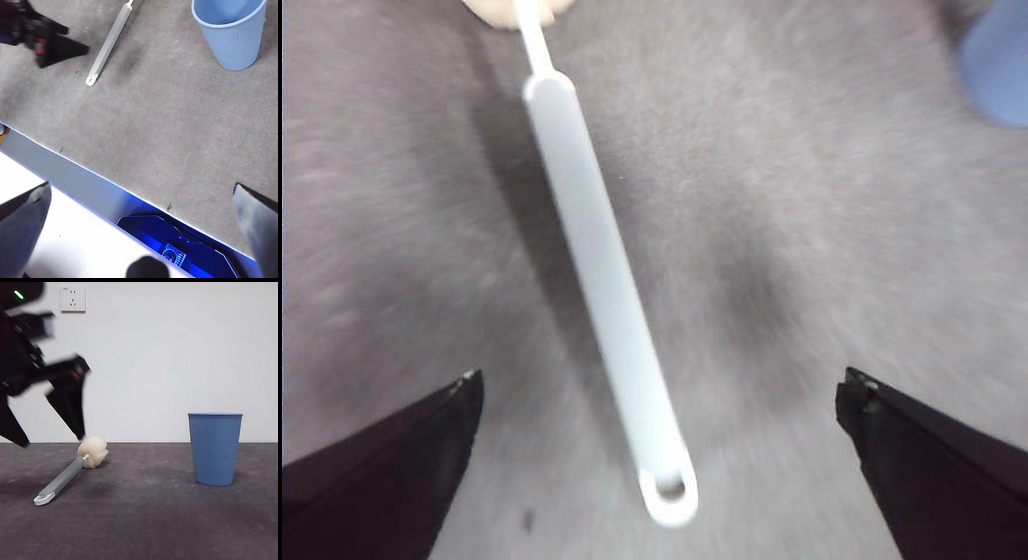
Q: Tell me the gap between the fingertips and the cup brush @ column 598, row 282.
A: Roughly 3 in.
